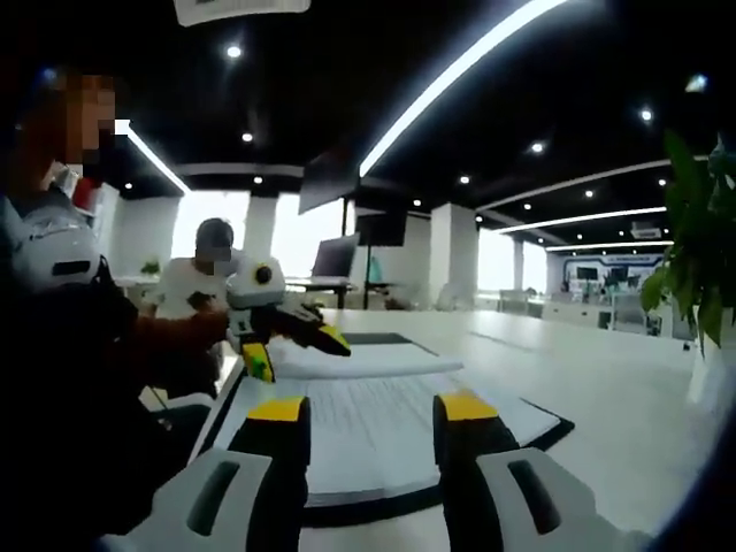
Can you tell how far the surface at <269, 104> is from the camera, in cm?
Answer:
That's 220.2 cm.
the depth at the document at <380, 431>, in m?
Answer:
Its depth is about 0.183 m.
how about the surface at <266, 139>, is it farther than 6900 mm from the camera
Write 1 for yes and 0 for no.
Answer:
0
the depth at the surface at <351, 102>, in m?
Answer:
The surface at <351, 102> sits about 2.301 m away.
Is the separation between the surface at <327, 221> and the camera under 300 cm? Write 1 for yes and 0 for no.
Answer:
0
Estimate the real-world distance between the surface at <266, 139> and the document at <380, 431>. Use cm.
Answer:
Looks like 395.7 cm.
